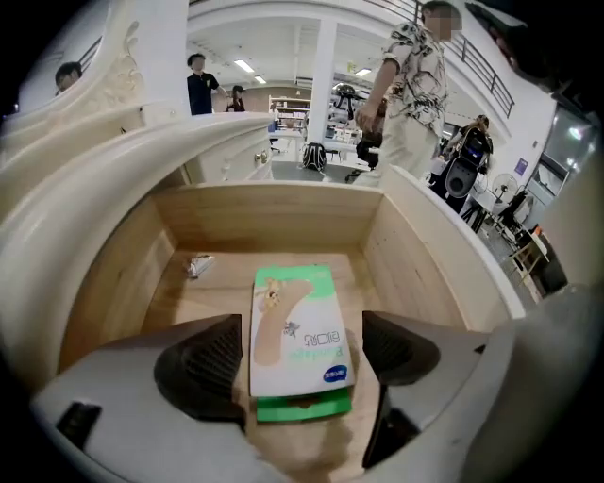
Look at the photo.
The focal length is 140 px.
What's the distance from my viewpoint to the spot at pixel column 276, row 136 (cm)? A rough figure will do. Close to 201cm.
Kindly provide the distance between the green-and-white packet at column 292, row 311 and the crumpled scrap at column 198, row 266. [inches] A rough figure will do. My estimate is 5in.
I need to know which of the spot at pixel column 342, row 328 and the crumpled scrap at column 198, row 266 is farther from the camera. That would be the crumpled scrap at column 198, row 266.
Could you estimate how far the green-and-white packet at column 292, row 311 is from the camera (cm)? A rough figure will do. Roughly 9cm.
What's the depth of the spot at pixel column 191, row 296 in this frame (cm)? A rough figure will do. Roughly 12cm from the viewpoint.
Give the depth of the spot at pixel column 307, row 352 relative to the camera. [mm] Maybe 73mm.
